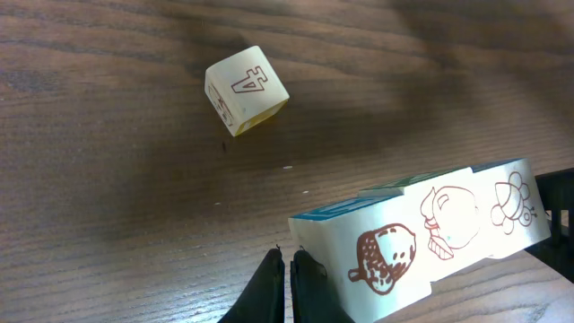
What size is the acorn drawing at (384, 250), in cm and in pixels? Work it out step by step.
Real size ~ 2.0 cm
Edges: (368, 285), (397, 223)
Apparent size = sqrt((397 - 368)**2 + (285 - 223)**2) = 68 px
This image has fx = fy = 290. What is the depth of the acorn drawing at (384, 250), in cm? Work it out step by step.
Distance = focal length * real size / apparent size = 290 * 2.0 / 68 = 8.5 cm
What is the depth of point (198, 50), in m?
0.17
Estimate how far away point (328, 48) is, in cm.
19.1
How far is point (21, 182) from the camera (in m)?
0.13
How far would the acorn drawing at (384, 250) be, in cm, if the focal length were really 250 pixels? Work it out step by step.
Distance = focal length * real size / apparent size = 250 * 2.0 / 68 = 7.4 cm
